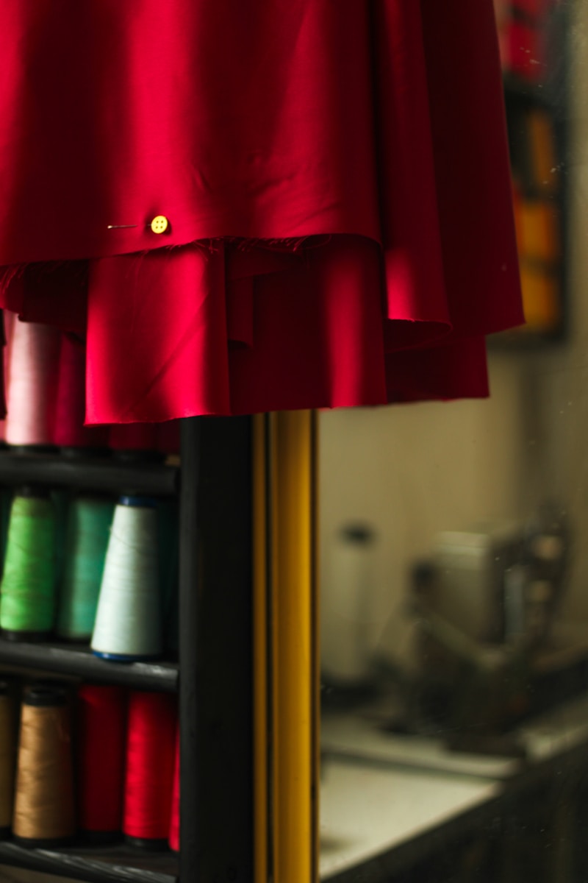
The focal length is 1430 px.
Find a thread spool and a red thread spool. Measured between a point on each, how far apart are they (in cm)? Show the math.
Thread spool: pixel (131, 587), depth ≈ 151.1 cm
Red thread spool: pixel (149, 768), depth ≈ 153.6 cm
Gap in the image plane ≈ 19.7 cm
Depth gap = 153.6 - 151.1 = 2.5 cm
Total distance = √(gap in the image plane² + depth gap²) = √(19.7² + 2.5²) = 19.9 cm
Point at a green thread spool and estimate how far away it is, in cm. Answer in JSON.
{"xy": [84, 566], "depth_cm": 156.9}
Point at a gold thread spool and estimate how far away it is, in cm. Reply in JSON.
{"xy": [44, 770], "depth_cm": 155.0}
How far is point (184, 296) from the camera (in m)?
1.186
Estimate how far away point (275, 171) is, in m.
1.187
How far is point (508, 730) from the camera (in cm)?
149.0
